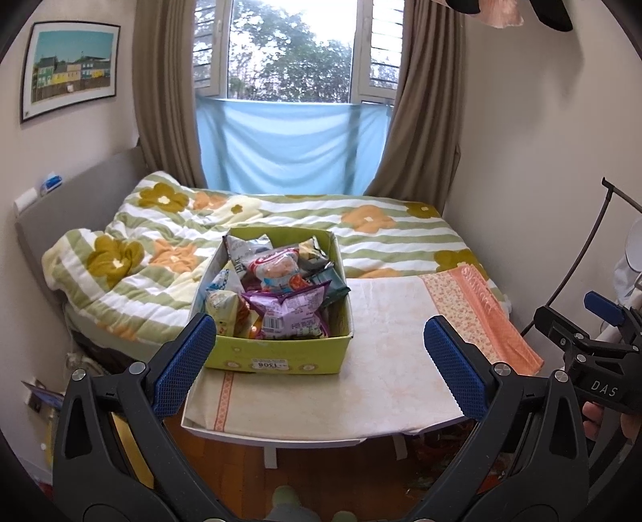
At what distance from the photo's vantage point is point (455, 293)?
1.877 ft

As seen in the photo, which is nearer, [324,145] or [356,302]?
[356,302]

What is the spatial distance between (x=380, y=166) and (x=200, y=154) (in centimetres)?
124.1

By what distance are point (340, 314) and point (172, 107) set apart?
1606mm

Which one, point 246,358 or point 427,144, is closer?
point 246,358

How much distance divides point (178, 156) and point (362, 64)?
1.39 metres

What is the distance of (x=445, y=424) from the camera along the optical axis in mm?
307

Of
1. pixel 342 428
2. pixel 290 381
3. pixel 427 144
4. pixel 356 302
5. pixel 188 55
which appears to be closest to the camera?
pixel 342 428

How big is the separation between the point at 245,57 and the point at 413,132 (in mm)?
1251

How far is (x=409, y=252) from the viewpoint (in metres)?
1.05

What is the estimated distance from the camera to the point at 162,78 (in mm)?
1065

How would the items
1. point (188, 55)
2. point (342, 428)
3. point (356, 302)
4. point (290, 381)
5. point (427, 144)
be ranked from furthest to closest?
point (427, 144) → point (188, 55) → point (356, 302) → point (290, 381) → point (342, 428)

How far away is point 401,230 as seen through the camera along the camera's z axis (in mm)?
1221

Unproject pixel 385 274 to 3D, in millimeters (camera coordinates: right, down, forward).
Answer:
(247, 100, 916)

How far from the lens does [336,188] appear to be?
5.769ft

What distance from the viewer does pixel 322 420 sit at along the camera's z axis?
0.32 metres

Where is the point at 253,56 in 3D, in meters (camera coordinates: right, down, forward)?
(-0.458, -1.299, 1.262)

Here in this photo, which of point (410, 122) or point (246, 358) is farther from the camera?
point (410, 122)

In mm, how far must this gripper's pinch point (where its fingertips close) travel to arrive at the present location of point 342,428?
309

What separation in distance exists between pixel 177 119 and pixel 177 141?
0.493 ft

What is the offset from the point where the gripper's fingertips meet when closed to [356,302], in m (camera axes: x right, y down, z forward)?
(0.082, 0.088, 0.414)

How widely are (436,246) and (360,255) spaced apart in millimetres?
415

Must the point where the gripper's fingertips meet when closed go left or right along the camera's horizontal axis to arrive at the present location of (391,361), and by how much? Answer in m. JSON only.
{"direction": "right", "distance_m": 0.133}

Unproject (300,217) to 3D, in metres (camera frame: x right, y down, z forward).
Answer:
(-0.106, -0.157, 1.272)

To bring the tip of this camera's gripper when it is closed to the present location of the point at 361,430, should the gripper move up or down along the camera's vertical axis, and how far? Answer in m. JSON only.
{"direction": "down", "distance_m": 0.253}

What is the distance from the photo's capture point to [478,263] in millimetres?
1018

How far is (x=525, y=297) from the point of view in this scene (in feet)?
2.63
